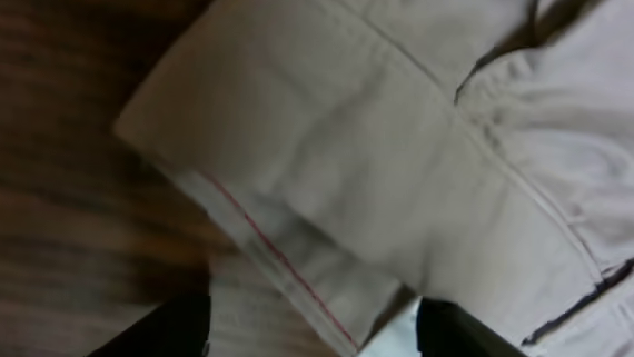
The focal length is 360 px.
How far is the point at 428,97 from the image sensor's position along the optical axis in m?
0.10

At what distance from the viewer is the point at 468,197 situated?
0.357ft

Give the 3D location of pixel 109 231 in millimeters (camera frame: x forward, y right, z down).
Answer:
(89, -51, 13)

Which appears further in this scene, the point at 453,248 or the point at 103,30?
the point at 453,248

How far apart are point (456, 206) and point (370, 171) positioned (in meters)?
0.03

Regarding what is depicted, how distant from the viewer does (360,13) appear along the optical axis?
9.2 cm

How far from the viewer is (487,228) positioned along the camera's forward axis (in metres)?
0.11

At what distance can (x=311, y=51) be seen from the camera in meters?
0.09

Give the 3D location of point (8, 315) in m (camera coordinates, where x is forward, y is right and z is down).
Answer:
(0.087, -0.075, 0.033)

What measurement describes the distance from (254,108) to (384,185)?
0.136ft

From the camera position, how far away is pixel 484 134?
0.10 meters

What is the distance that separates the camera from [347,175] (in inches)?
3.89

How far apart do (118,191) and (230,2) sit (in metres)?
0.05

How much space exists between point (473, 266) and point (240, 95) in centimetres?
8.9

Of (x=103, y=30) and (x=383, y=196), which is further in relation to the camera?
(x=383, y=196)

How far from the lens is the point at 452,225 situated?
11.0cm

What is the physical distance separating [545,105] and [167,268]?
0.385ft

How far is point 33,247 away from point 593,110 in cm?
16.0

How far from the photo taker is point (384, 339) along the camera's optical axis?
0.12m

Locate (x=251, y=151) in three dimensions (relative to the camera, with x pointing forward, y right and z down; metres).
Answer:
(0.092, -0.017, -0.007)

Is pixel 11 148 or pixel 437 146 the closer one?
pixel 11 148
